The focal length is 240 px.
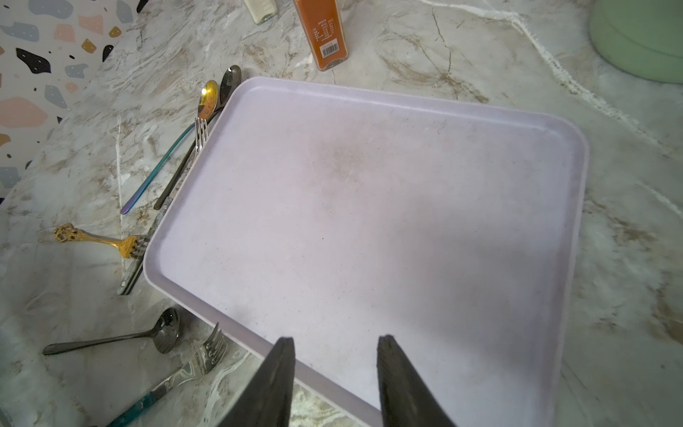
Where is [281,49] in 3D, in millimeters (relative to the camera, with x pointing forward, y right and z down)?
(346, -79, -219)

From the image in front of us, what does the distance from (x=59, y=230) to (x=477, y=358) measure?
0.529 meters

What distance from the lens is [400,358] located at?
0.079m

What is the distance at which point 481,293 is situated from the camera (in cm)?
18.6

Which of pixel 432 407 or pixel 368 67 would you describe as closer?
pixel 432 407

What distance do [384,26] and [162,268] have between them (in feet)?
1.269

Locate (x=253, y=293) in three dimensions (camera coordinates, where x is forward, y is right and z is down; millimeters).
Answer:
(234, -81, 74)

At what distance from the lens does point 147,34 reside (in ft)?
1.532

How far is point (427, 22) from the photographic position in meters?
0.292

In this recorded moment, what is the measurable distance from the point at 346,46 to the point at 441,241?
24.5 cm

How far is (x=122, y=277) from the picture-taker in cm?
28.7

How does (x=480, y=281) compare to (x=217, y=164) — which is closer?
(x=480, y=281)

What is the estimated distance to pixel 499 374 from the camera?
0.168 m

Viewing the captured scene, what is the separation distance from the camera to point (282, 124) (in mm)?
295

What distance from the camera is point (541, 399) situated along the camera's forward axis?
15.7 centimetres

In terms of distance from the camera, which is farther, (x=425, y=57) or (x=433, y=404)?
(x=425, y=57)

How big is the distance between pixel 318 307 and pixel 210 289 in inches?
4.75

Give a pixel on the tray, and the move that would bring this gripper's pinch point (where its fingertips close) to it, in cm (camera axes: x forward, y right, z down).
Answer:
[370,222], offset (13.2, 3.1, -4.2)
